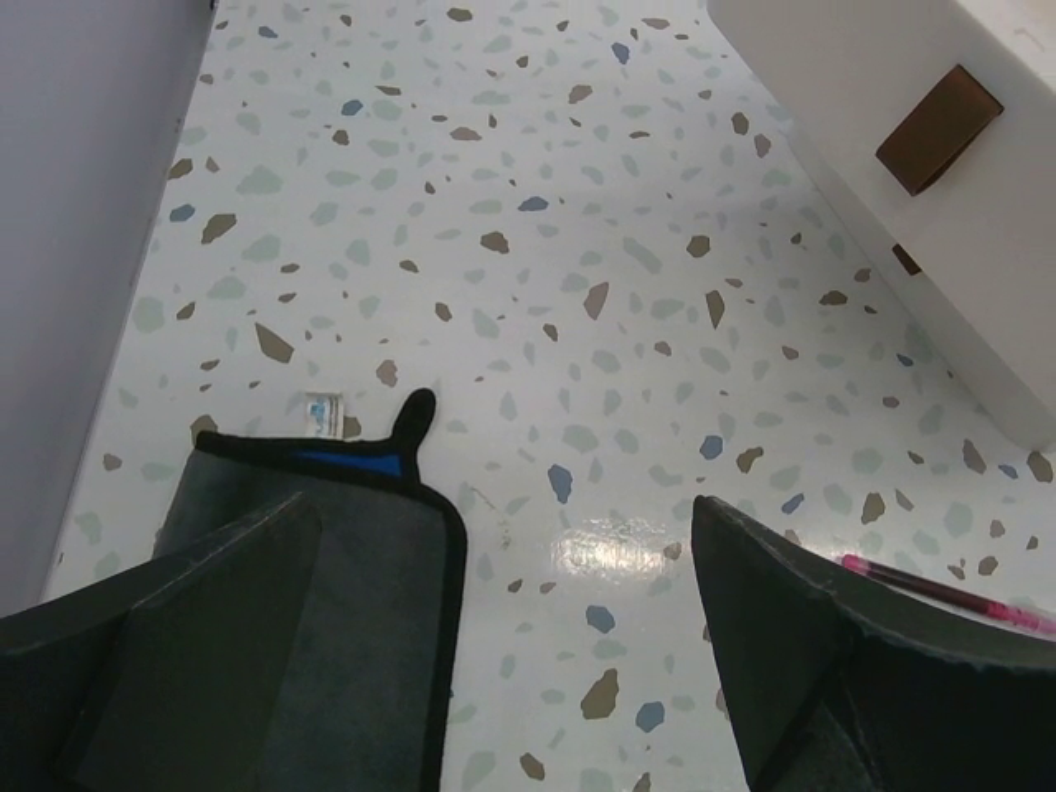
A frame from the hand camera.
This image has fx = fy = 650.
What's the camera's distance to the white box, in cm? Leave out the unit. 21.9
